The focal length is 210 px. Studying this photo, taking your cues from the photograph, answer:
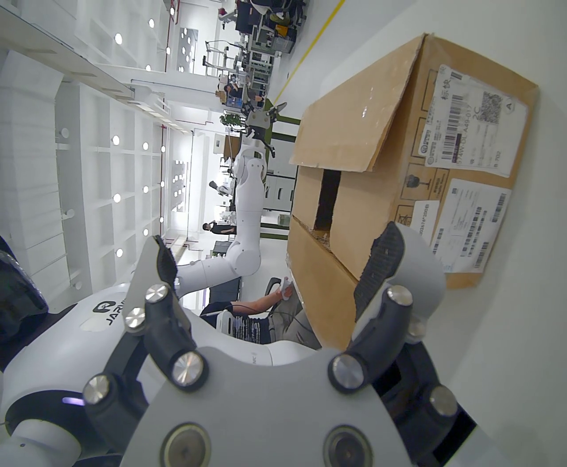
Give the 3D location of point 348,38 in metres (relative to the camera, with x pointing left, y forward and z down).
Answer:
(-0.655, 1.798, -1.712)

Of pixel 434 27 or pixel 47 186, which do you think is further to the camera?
pixel 47 186

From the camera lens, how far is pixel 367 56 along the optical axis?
49.6 centimetres

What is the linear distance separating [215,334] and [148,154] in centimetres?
766.1

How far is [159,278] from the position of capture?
8.9 centimetres

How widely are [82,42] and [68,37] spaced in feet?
1.097

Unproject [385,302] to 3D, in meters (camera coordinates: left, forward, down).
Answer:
(-0.038, 0.072, 0.027)

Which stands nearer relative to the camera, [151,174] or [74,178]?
[74,178]

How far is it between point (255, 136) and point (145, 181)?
23.883ft

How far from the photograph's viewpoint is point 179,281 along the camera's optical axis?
0.624 metres

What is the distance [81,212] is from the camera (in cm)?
452.3

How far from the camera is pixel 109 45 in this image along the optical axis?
13.574ft

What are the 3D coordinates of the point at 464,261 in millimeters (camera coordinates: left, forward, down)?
(-218, 230, 41)

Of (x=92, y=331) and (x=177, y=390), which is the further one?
(x=92, y=331)

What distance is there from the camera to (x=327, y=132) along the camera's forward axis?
301 mm

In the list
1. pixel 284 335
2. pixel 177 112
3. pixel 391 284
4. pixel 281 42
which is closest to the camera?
pixel 391 284

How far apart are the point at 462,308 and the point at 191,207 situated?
7.674 m

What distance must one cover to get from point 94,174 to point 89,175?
16.9 cm

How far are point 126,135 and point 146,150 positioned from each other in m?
0.871

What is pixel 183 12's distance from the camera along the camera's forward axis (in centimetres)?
560.5

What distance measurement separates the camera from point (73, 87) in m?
3.861

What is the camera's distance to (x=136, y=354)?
72 mm

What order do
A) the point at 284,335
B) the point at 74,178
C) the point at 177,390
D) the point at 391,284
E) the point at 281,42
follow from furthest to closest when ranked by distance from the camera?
the point at 74,178, the point at 281,42, the point at 284,335, the point at 391,284, the point at 177,390
